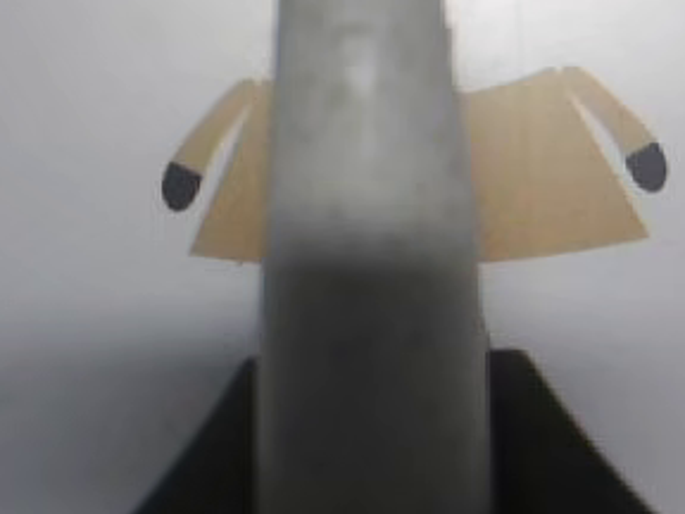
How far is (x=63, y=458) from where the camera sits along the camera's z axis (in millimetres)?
167

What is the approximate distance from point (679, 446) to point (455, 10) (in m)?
0.066

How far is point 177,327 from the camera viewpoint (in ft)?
0.537

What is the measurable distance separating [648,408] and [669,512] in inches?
0.57

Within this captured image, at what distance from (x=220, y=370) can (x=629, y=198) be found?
0.061 metres

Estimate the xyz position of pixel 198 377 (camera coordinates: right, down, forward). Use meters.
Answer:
(-0.020, 0.017, 0.164)

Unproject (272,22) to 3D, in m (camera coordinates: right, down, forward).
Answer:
(-0.010, -0.032, 0.158)

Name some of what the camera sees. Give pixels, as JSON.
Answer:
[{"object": "handle", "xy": [362, 113]}]

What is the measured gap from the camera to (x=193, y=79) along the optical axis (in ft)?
0.526

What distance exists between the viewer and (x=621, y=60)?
0.153m

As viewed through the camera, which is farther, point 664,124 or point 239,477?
point 664,124

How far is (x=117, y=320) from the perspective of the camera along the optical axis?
16.5 centimetres

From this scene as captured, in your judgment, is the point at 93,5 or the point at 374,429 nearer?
the point at 374,429

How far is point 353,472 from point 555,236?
7.7 centimetres

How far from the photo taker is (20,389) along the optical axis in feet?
0.549

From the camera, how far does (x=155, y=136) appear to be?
16.2cm

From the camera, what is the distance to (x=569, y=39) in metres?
0.154
